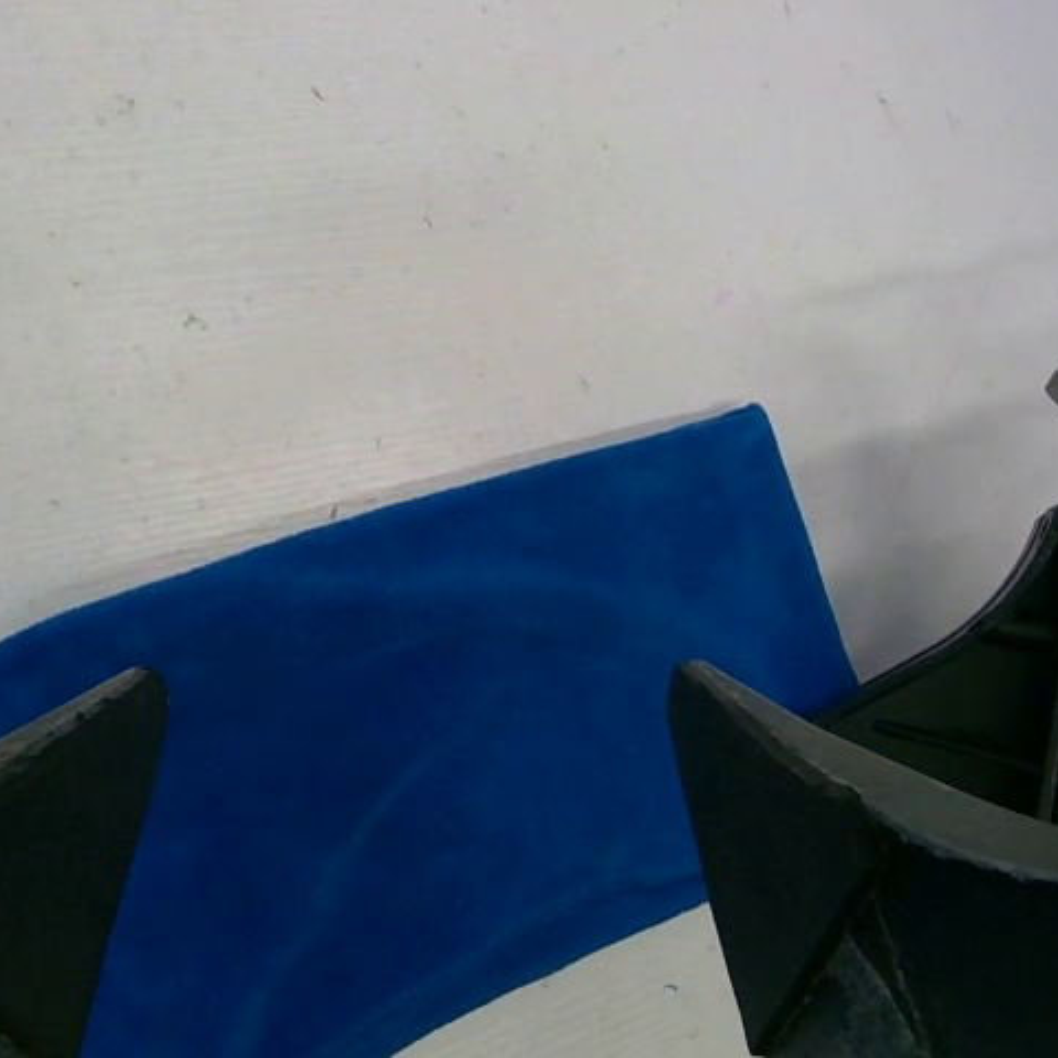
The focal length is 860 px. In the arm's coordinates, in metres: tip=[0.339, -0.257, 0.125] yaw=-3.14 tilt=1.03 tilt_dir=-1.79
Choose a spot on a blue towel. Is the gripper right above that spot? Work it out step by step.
Blue towel: at (419, 803)
Going straight down, the gripper lands at: (311, 673)
Error right in the image ≈ 0.032 m
Error up in the image ≈ -0.036 m
Image right, in the arm's axes = (cos(yaw), sin(yaw)) = (cos(-3.14), sin(-3.14)) = (-1.000, -0.002)
Image up, in the arm's axes = (-sin(yaw), cos(yaw)) = (0.002, -1.000)
Move = error right · image right + error up · image up = 0.032 · (-1.000, -0.002) + (-0.036) · (0.002, -1.000) = (-0.032, 0.036) m
Target = tip + move = (0.339, -0.257) + (-0.032, 0.036) = (0.307, -0.221) m
Length of the move = √((-0.032)² + 0.036²) = 0.048 m
Lined up (within 0.02 m)? 0.048 ≥ 0.02, so no
